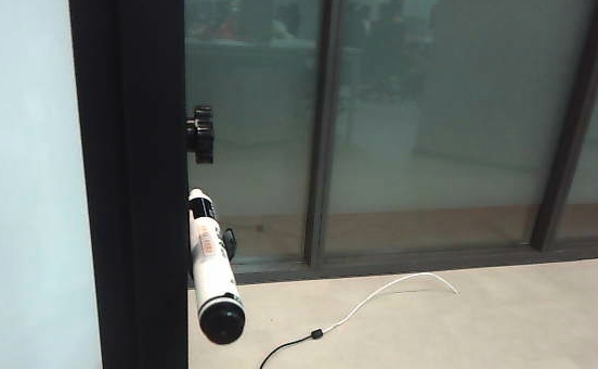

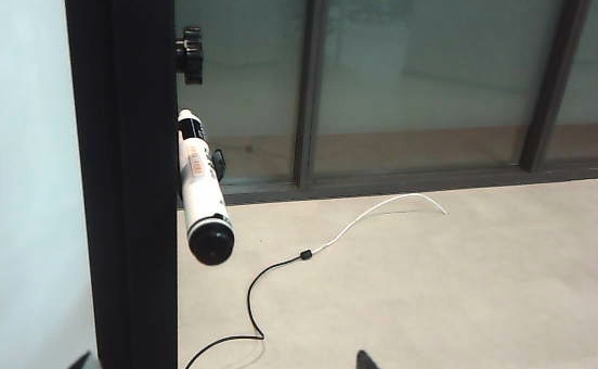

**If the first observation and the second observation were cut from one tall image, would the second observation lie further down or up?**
down

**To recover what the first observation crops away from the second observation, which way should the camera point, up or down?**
down

